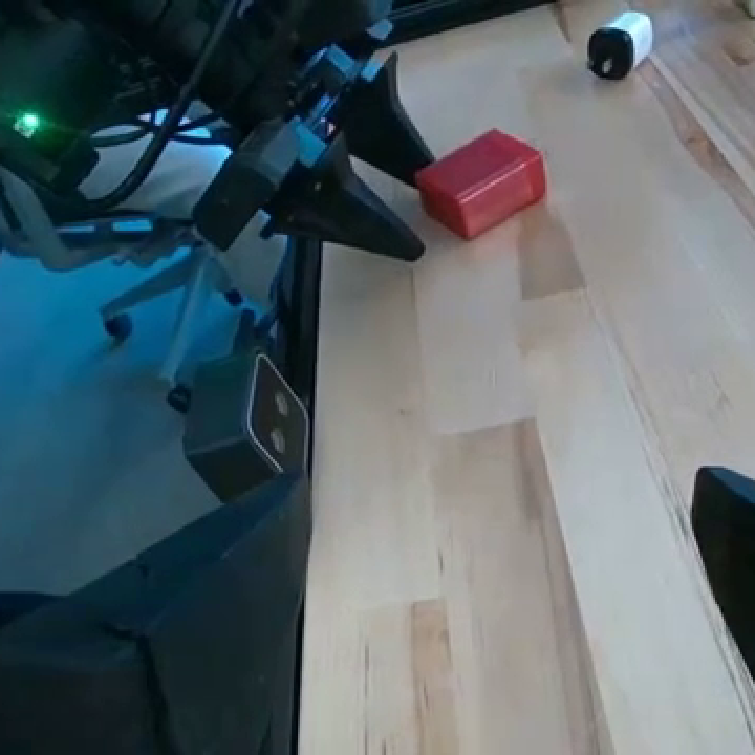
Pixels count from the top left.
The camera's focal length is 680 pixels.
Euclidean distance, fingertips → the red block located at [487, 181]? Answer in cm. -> 27.6 centimeters.
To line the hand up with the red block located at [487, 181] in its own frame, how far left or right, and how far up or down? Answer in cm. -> Right 0.7 centimeters, up 2.7 centimeters.
